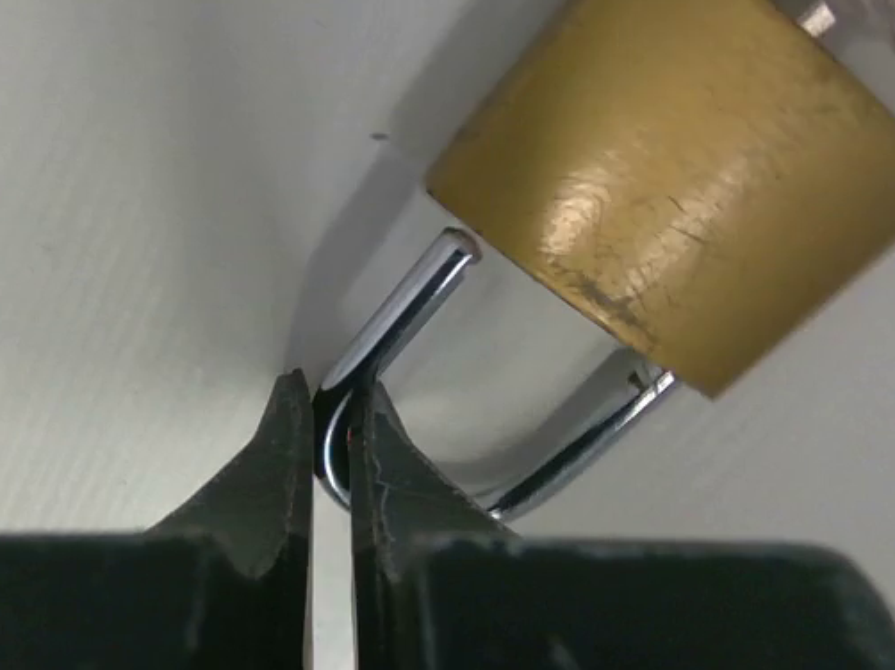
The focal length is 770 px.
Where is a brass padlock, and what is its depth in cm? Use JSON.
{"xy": [680, 164], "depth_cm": 11.2}
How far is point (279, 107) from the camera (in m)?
0.130
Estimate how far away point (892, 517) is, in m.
0.163
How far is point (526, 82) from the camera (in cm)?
11.4
